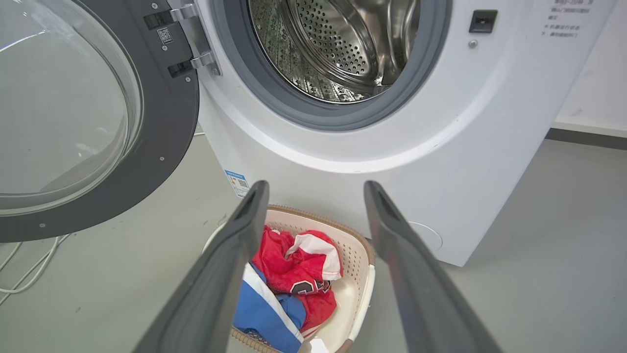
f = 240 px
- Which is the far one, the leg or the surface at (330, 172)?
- I can't tell, because I don't see any leg.
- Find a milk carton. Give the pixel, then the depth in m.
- I don't see any milk carton in this image.
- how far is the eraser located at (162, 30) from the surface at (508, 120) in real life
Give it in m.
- This photo doesn't show any eraser.
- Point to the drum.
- (337, 44)
